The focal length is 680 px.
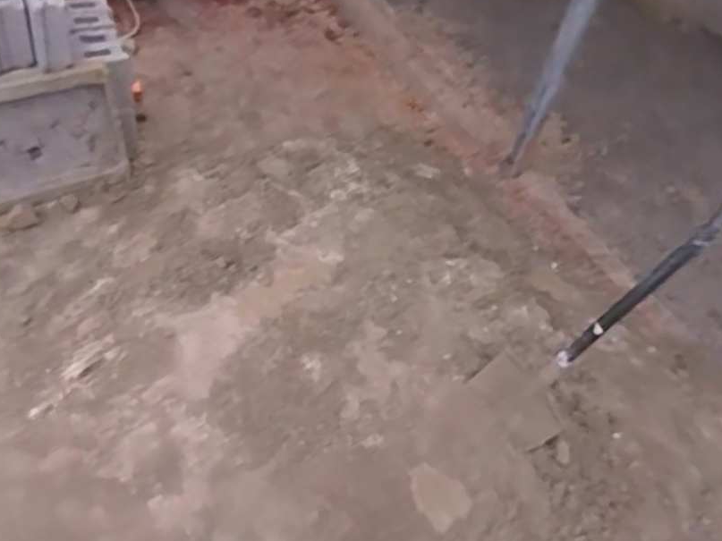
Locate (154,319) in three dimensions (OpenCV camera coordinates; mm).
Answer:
(-547, 130, 1783)

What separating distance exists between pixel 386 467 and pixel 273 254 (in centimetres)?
70.6

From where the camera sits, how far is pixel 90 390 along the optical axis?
1719 mm

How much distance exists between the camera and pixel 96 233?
7.046 feet

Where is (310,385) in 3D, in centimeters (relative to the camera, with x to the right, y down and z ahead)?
(-12.4, 28.4, 167.4)

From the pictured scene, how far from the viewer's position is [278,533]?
4.860ft

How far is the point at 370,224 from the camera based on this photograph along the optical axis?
211.8 cm

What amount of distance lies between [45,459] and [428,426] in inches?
36.94

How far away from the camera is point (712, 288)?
7.994 feet

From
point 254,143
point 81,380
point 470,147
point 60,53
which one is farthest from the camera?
point 470,147

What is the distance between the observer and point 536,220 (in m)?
2.525

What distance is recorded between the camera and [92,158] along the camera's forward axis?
2222mm

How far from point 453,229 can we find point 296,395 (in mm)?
884

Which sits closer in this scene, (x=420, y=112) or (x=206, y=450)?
(x=206, y=450)

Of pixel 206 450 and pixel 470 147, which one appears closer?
pixel 206 450

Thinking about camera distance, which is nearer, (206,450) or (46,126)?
(206,450)

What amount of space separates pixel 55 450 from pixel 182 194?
0.961 meters

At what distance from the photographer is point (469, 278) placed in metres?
2.004

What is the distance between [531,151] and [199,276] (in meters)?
1.473

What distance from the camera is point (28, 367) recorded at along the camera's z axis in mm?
1795

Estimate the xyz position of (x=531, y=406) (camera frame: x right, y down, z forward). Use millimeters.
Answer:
(420, 335, 1690)

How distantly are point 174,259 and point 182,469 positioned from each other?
58.2 cm

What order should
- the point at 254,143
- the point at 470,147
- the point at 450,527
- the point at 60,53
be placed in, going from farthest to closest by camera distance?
1. the point at 470,147
2. the point at 254,143
3. the point at 60,53
4. the point at 450,527
